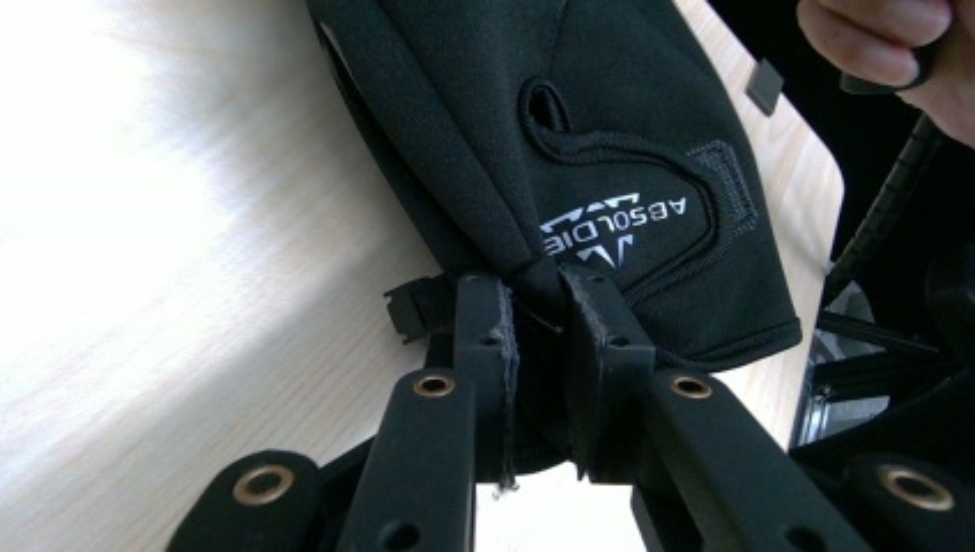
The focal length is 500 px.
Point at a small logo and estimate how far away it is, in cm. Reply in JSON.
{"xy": [589, 231], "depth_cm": 12.0}
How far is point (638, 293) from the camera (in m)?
0.122
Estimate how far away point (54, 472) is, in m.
0.094
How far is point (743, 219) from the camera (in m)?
0.153
